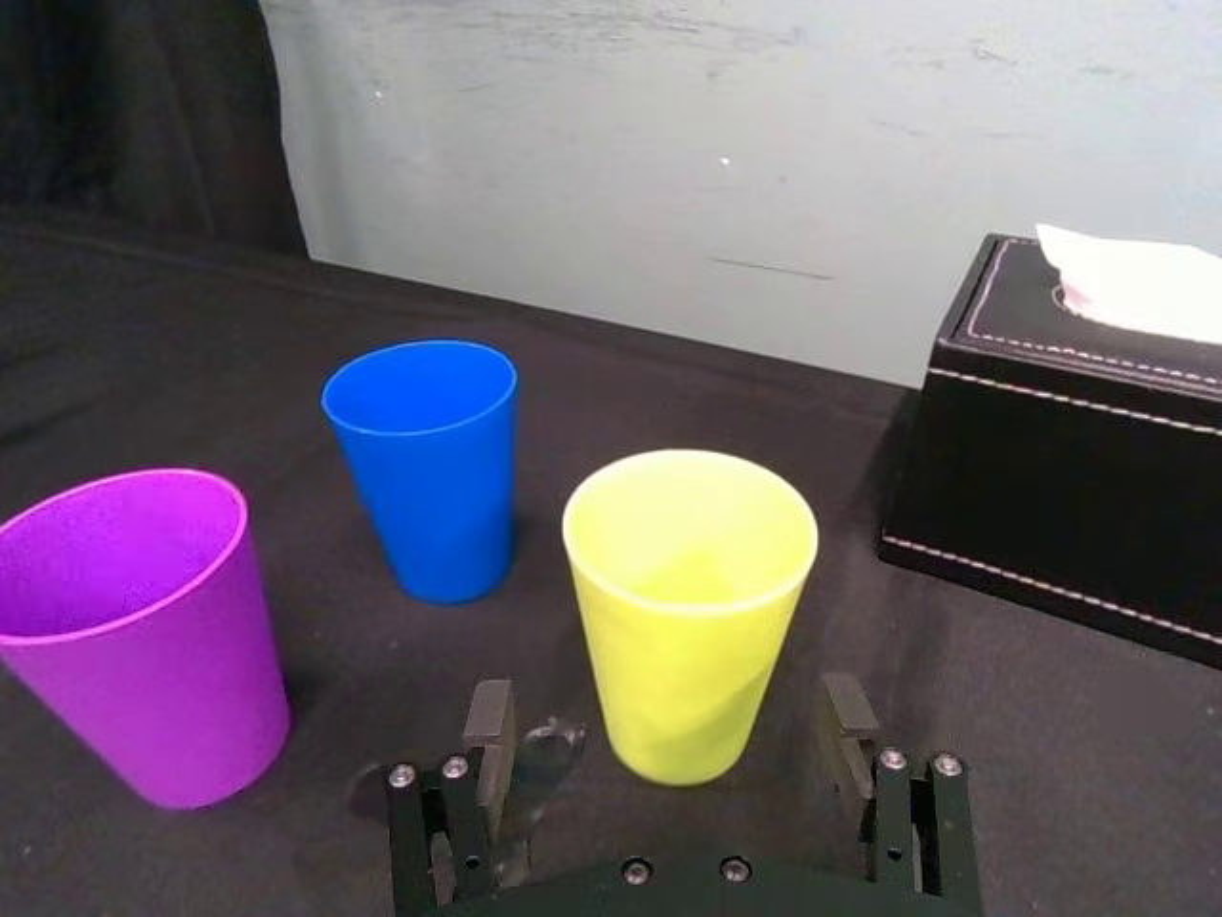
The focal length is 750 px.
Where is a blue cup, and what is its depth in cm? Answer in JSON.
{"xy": [430, 465], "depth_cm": 23.2}
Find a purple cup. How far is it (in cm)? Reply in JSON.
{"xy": [144, 633], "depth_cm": 16.5}
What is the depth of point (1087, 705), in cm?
24.2
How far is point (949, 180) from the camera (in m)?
0.58
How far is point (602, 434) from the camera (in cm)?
37.5
